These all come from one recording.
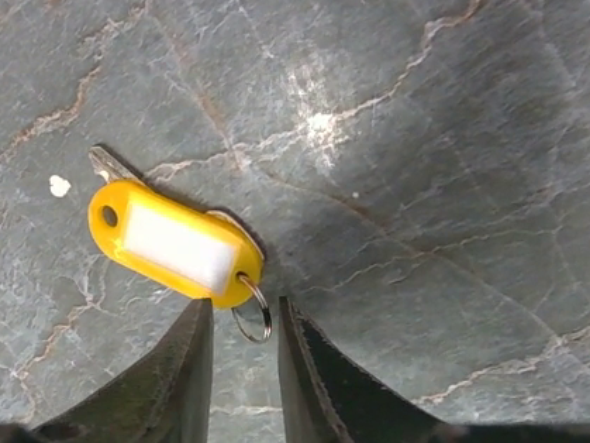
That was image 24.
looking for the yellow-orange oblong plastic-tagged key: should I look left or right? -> left
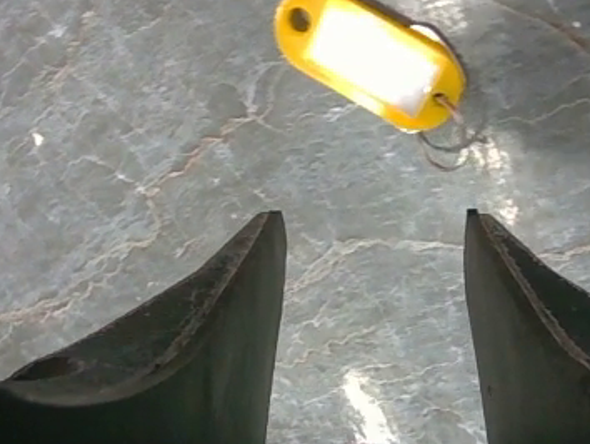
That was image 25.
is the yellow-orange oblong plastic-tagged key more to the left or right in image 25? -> right
